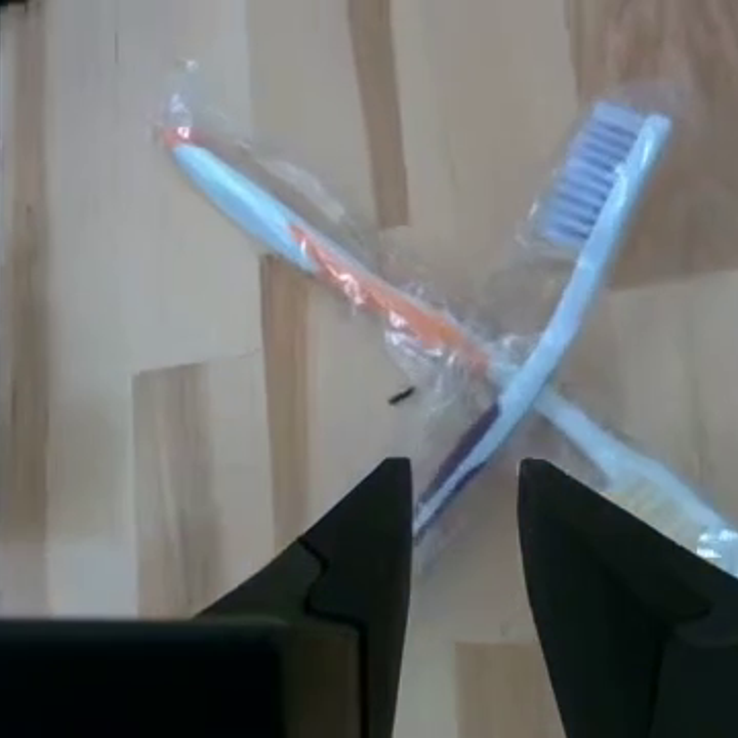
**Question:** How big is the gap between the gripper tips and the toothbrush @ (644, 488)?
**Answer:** Estimated at 0.045 meters.

